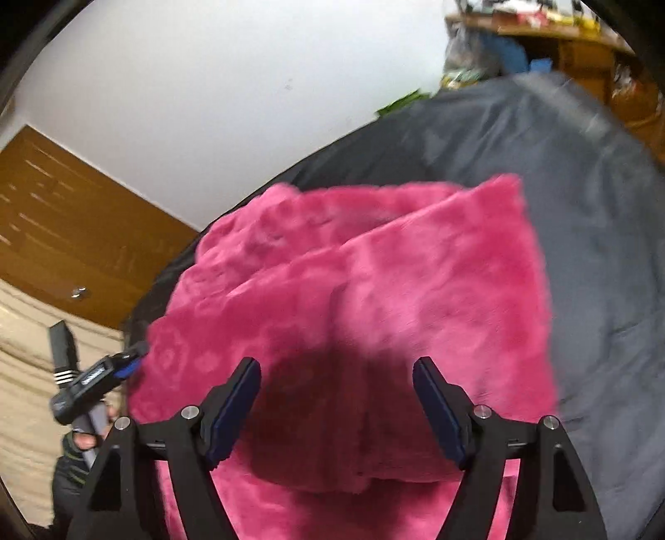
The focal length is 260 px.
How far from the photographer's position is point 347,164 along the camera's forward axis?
0.27 m

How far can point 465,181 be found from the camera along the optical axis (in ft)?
0.61

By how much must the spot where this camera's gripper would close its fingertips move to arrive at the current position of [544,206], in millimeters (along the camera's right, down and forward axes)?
(159, -102, 12)

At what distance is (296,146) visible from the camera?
4.577 feet

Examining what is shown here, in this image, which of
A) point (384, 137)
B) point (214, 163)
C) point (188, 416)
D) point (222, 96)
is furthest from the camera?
point (214, 163)

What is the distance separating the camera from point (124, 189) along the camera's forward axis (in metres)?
1.26

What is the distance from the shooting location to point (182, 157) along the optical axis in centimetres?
124.1

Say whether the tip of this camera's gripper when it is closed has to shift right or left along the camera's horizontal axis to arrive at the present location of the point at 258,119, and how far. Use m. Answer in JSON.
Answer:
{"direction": "left", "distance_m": 0.428}

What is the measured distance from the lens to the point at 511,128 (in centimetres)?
17.5

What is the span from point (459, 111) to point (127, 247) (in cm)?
184.8

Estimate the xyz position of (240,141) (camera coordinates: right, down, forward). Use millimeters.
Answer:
(-555, -885, 1273)

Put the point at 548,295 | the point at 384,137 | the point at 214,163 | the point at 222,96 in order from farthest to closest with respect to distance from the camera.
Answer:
the point at 214,163
the point at 222,96
the point at 384,137
the point at 548,295

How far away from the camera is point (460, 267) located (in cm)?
14.0

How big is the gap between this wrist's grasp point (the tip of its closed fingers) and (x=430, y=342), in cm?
5.4

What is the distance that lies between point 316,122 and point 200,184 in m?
0.85

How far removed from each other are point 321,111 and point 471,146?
1.35 meters

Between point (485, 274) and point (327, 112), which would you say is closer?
point (485, 274)

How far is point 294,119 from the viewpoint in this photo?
122.4cm

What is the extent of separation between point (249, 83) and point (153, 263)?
129.9cm

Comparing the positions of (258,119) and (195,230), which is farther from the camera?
(195,230)

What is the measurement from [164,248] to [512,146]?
6.496 ft

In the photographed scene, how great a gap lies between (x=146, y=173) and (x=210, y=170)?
46.4 cm

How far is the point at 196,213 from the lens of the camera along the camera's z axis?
65.34 inches

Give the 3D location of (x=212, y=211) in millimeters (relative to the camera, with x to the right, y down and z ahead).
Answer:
(-896, -584, 1688)

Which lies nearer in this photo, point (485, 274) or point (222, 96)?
point (485, 274)

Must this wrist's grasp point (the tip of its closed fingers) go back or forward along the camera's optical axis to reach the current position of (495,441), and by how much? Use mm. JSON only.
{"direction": "back", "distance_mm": 71}

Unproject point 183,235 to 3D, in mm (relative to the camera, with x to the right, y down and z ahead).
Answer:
(-1165, -433, 1726)
